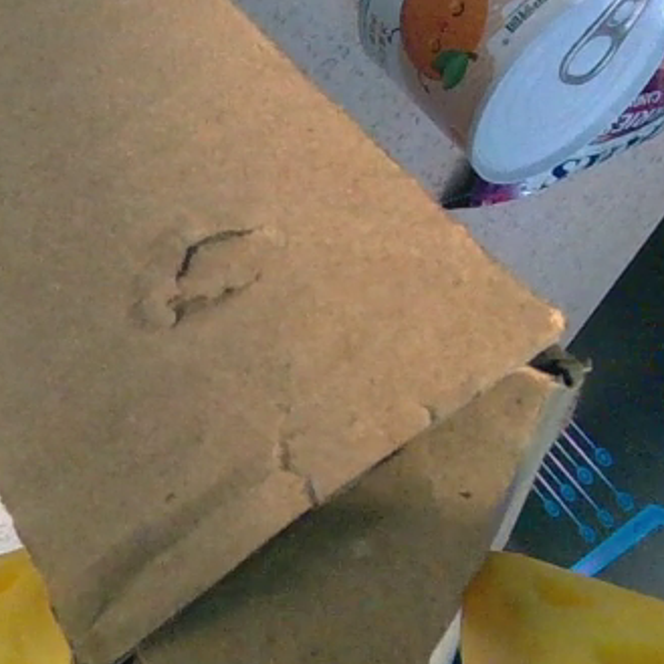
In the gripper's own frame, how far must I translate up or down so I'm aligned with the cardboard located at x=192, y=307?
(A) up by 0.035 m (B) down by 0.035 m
A
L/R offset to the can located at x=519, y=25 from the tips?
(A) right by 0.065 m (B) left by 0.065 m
A
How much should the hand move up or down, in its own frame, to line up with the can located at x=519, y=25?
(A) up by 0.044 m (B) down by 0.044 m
A
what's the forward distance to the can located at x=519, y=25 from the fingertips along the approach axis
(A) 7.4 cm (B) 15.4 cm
B
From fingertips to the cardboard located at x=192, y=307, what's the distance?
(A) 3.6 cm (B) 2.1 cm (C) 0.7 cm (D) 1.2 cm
A
